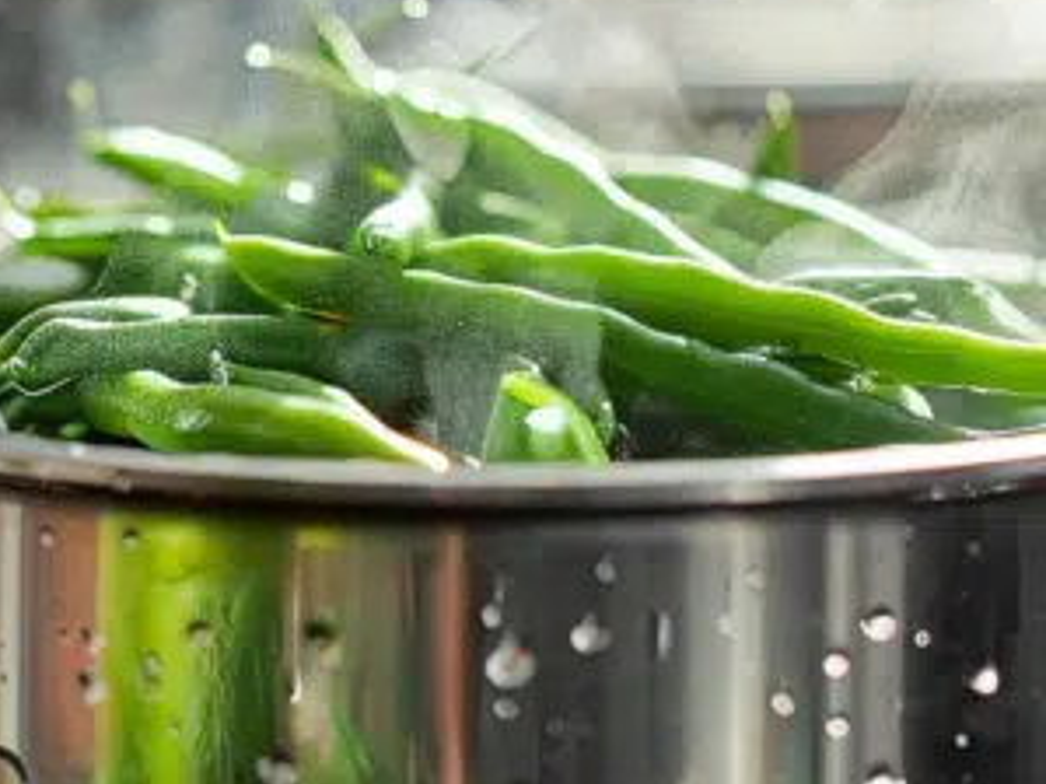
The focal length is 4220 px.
**Question:** real length of the green bean at (x=582, y=348)?
A. 24 centimeters B. 6 centimeters C. 11 centimeters D. 49 centimeters
**Answer:** C. 11 centimeters

